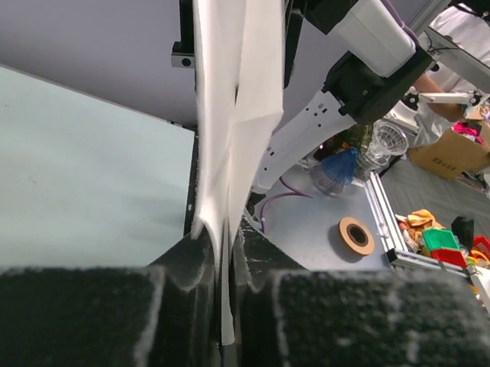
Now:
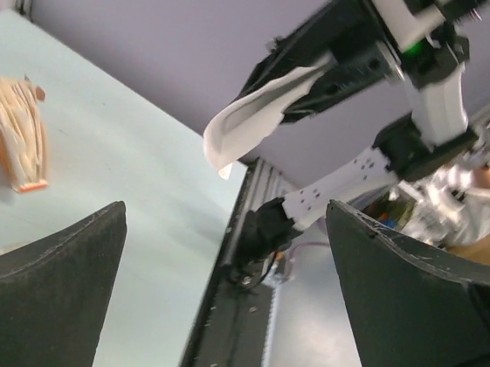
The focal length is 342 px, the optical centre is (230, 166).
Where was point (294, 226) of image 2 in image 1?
[255, 191]
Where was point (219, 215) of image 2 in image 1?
[176, 195]
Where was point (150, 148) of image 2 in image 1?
[78, 143]
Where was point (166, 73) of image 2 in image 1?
[72, 49]
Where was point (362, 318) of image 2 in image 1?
on the gripper
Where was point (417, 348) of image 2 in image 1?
on the gripper
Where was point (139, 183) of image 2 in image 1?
[75, 188]
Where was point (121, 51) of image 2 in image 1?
[10, 35]
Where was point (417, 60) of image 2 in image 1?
moved
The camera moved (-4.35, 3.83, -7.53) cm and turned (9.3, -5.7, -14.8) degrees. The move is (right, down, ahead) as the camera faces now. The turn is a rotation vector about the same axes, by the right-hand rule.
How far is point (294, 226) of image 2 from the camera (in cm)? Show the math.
In image 1: (255, 191)
Lens distortion: small
Corrected for the turn = (255, 191) rotated by (-9.3, 5.7, 14.8) degrees = (276, 258)
Shift in y = 258 − 226 = 32 px
Pixels from centre = 258 − 166 = 92 px
Depth = (focal length × move down − pixels from centre × move ahead) / shift = (342 × 3.83 − 92 × (-7.53)) / 32 = (1309.86 − (-692.76)) / 32 = 2002.62 / 32 = 62.6 cm
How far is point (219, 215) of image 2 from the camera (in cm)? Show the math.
In image 1: (176, 195)
Lens distortion: small
Corrected for the turn = (176, 195) rotated by (-9.3, 5.7, 14.8) degrees = (196, 240)
Shift in y = 240 − 215 = 25 px
Pixels from centre = 240 − 166 = 74 px
Depth = (focal length × move down − pixels from centre × move ahead) / shift = (342 × 3.83 − 74 × (-7.53)) / 25 = (1309.86 − (-557.22)) / 25 = 1867.08 / 25 = 74.7 cm
